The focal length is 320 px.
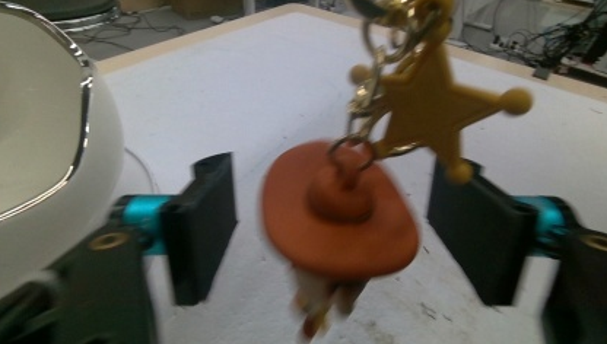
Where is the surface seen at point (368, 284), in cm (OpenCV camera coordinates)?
(3.5, 6.0, 16.9)

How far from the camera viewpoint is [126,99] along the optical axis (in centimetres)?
28.2

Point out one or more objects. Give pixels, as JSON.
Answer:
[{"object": "gold star", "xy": [434, 107]}, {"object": "brown hat", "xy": [339, 212]}]

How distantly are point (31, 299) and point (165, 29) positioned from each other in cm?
245.9

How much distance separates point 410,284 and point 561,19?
3071 millimetres

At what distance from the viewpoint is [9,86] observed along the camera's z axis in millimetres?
157

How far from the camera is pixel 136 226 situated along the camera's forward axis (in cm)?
8.0

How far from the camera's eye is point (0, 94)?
0.521 feet

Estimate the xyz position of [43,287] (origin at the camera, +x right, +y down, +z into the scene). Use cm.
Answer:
(-5.2, 2.3, 6.4)

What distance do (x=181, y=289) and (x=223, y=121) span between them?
0.205 meters

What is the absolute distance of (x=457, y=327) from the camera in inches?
6.14

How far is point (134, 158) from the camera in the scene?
20.8 centimetres

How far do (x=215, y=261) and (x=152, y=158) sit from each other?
0.163m

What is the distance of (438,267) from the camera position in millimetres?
181

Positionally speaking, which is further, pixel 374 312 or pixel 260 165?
pixel 260 165

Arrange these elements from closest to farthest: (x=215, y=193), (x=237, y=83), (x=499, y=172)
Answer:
(x=215, y=193) → (x=499, y=172) → (x=237, y=83)

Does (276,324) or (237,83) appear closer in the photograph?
(276,324)

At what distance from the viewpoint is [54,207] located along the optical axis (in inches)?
4.24
